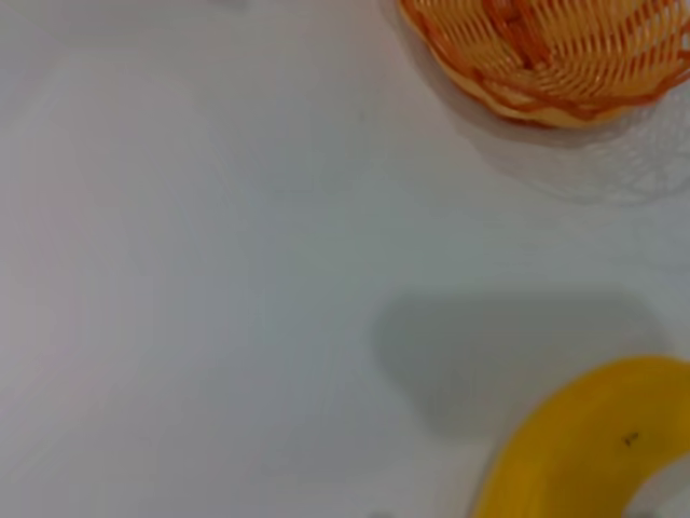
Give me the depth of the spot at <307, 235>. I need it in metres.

0.243 metres, roughly.

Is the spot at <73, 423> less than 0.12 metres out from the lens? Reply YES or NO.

NO

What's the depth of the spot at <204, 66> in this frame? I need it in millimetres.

Around 273 millimetres.

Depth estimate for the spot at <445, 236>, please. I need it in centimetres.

Looks like 24.5 centimetres.

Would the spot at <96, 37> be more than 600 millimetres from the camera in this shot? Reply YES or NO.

NO

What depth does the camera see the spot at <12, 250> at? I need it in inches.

Somewhere near 9.3 inches.

